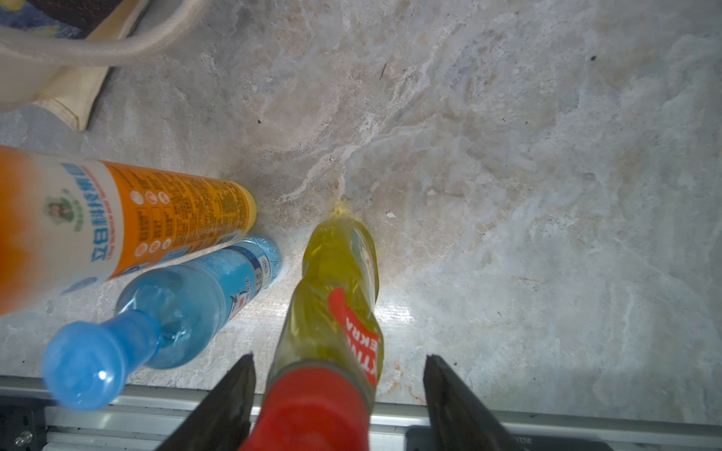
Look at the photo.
[request] is the surface at (298, 171) further away than 30 cm from cam
[reply] No.
[request] I need to know: is the surface at (319, 126) over 20 cm from the camera?
[reply] Yes.
[request] distance the surface at (298, 171) and the surface at (135, 265)
[reply] Best guess: 15.4 cm.
[request] I need to know which of the surface at (135, 265) and the surface at (581, 146) is farther from the camera.
[reply] Probably the surface at (581, 146).
